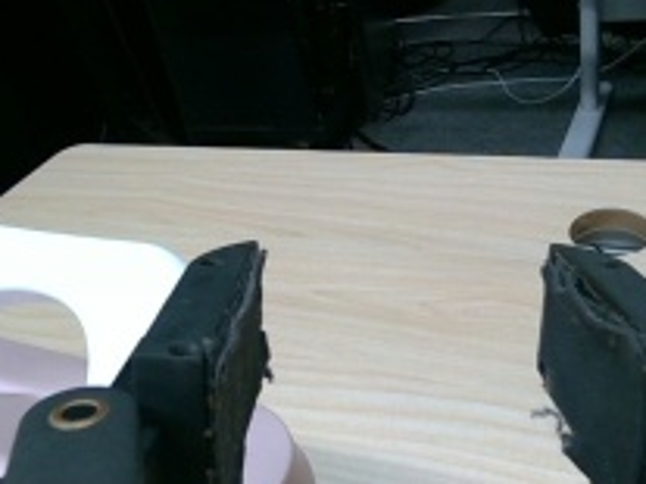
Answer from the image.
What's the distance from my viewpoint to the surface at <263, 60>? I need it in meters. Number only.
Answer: 1.60
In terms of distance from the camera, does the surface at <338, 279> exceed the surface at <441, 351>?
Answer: yes
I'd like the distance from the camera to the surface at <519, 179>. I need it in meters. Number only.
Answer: 0.48
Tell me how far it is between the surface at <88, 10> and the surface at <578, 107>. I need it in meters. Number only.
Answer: 1.16
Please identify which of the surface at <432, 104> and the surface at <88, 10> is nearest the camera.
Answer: surface at <88, 10>
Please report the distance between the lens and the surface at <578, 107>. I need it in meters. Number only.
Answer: 1.68
